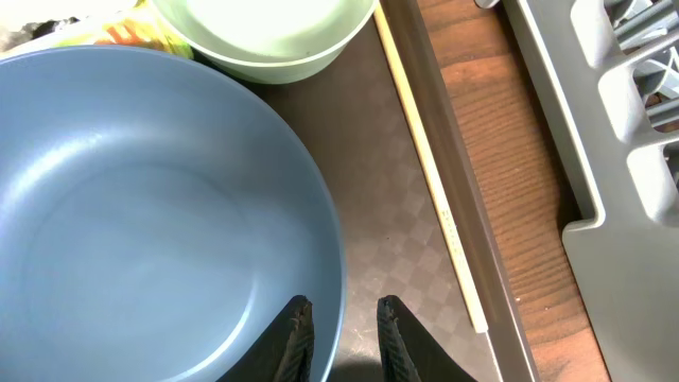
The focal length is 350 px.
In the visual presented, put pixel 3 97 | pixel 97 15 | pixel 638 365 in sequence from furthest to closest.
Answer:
pixel 638 365
pixel 97 15
pixel 3 97

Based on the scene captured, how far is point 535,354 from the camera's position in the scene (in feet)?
0.681

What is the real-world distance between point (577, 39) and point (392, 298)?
0.573 feet

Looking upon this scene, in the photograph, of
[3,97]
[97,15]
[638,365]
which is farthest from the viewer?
[638,365]

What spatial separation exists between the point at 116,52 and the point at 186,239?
0.310 ft

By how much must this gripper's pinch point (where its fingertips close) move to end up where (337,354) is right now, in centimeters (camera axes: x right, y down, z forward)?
(-0.1, 5.6, 9.4)

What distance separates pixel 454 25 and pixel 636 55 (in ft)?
0.338

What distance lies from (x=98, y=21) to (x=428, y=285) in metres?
0.220

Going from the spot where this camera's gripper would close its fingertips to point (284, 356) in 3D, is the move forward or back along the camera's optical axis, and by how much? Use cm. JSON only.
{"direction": "back", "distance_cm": 2.4}

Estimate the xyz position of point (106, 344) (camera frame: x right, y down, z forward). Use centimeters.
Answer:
(-12.0, 7.8, 17.3)

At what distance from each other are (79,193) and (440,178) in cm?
19.7

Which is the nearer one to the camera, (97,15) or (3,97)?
(3,97)

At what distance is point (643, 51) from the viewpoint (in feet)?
0.514

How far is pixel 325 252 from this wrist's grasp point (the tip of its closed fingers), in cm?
6.1

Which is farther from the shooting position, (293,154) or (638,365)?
(638,365)

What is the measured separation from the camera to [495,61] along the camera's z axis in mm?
227

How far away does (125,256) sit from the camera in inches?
7.06

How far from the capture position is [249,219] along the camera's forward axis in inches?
7.49

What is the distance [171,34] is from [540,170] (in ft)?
0.758

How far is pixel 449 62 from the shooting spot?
22.3 cm

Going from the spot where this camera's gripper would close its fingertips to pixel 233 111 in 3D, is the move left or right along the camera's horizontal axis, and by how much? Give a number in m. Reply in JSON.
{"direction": "left", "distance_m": 0.051}

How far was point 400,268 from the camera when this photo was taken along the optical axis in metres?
0.199

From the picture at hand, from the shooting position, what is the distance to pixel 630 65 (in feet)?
0.535

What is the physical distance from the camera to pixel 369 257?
19.8cm

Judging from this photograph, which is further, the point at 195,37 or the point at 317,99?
the point at 317,99

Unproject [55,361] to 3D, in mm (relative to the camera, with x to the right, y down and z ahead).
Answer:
(-141, 83, 167)

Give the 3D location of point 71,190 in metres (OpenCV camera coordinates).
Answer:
(-0.139, -0.001, 0.175)
